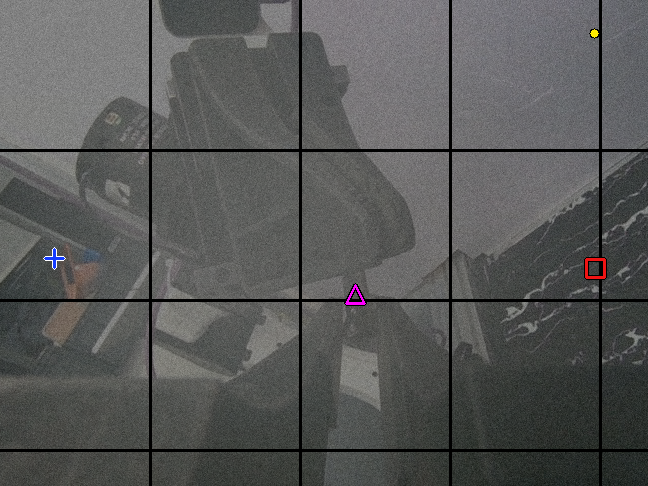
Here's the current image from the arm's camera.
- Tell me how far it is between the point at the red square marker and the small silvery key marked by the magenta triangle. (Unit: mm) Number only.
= 539
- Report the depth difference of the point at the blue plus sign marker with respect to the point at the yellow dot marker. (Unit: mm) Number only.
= 2180
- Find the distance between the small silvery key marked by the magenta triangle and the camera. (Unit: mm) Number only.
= 132
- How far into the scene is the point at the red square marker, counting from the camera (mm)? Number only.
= 544
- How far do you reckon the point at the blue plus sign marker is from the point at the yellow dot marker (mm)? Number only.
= 2936
